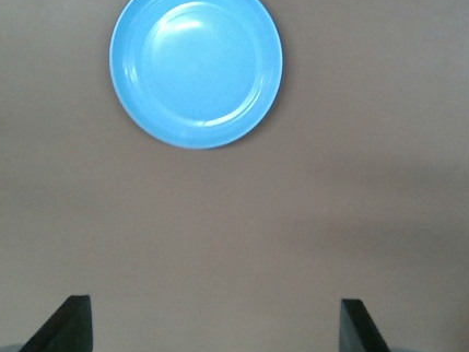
1. Give me the in-plane correction for aiming the gripper at the shallow round matte blue plate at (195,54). I need it in mm.
48 millimeters to the left and 139 millimeters up
2. How much approach distance remains between the fingertips and the shallow round matte blue plate, in mm?
358 millimeters
